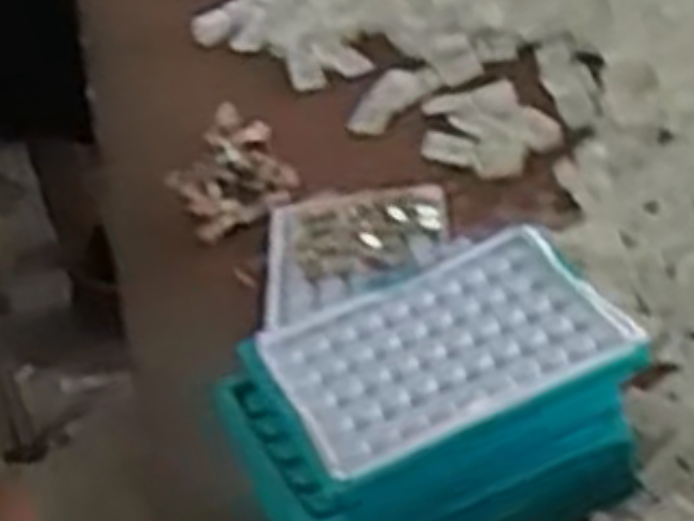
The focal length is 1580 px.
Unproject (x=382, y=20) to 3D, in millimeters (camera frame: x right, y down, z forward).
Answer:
(26, -173, 1126)

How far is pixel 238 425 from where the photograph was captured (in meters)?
0.64

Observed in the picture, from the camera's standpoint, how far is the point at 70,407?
217.9cm

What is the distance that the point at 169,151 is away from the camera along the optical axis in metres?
1.04

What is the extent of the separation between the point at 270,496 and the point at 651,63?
0.45m

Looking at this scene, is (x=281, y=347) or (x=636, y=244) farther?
(x=636, y=244)

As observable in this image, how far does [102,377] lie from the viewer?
2.19m

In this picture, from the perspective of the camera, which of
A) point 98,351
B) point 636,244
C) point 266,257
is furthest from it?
point 98,351

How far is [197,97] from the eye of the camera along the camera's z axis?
3.604ft

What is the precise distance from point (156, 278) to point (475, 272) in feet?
1.03

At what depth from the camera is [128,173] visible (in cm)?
101.7

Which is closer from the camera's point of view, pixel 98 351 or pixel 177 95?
pixel 177 95

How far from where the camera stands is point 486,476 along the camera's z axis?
58.7 centimetres

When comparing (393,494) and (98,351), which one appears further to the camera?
(98,351)

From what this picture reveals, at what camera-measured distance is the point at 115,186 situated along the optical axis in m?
1.03

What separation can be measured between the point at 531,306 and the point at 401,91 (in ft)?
1.36

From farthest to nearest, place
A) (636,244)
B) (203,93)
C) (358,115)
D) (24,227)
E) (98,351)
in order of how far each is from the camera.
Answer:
(24,227) → (98,351) → (203,93) → (358,115) → (636,244)

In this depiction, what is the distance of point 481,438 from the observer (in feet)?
1.90

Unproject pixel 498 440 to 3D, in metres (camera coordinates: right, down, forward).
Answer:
(0.055, 0.065, 0.582)

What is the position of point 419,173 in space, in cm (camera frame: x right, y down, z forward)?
(4.3, -5.1, 93.0)

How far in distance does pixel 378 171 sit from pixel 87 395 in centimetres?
131.1

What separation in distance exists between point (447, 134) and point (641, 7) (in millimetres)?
174

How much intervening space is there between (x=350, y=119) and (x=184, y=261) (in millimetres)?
158
